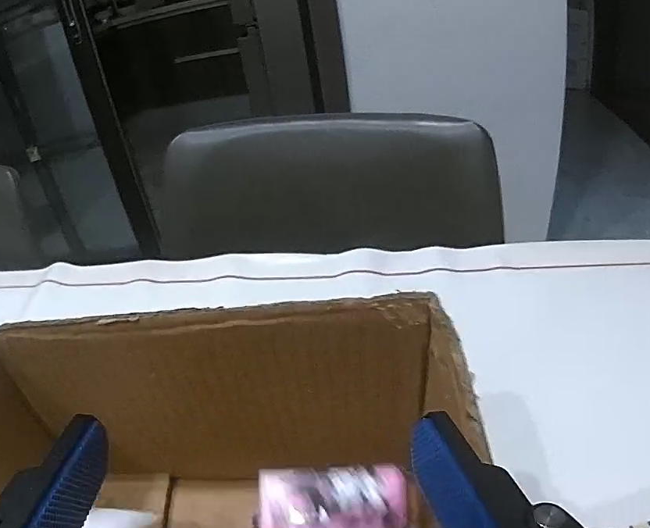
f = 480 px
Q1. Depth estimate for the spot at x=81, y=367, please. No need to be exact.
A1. 0.22 metres.

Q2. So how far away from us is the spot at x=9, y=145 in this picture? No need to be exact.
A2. 1.42 metres.

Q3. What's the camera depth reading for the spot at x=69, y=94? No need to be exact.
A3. 1.32 metres.

